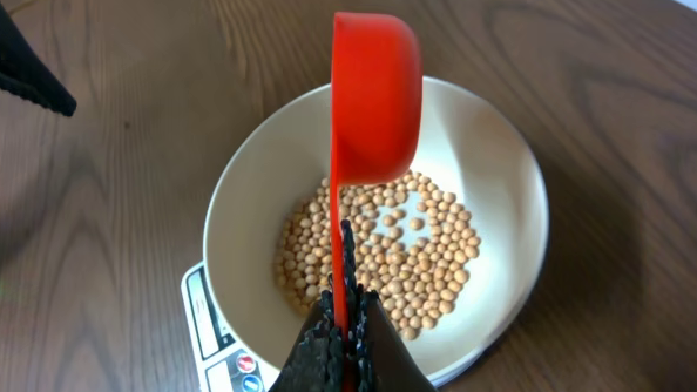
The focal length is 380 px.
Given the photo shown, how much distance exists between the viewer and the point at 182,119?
1.335 ft

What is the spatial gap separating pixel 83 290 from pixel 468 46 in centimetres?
41.5

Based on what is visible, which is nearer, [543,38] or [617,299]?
[617,299]

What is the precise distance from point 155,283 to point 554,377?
0.973ft

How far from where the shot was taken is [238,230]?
0.219 meters

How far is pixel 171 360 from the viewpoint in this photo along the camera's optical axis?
27.9cm

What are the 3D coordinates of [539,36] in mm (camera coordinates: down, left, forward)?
(-140, -168, 338)

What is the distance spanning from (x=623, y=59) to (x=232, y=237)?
325mm

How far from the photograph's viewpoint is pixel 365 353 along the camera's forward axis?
0.067 metres

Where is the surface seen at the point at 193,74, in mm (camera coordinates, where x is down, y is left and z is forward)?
(-143, 184, 440)

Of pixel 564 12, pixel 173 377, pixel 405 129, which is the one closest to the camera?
pixel 405 129

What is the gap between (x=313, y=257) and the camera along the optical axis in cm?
23.8

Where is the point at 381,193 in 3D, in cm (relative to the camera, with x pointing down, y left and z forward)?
(-0.2, -2.2, 25.3)

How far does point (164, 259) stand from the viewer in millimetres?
324

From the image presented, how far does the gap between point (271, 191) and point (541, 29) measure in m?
0.283

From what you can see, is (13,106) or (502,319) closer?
(502,319)

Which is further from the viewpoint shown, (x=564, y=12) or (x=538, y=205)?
(x=564, y=12)

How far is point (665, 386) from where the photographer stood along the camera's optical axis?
0.672ft

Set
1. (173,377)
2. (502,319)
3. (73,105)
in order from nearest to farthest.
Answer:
(502,319), (73,105), (173,377)

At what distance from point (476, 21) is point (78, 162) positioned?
0.454 meters

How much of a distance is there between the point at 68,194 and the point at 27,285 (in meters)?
0.100

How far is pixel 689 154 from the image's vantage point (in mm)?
258

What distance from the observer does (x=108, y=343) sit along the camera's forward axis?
30.0cm
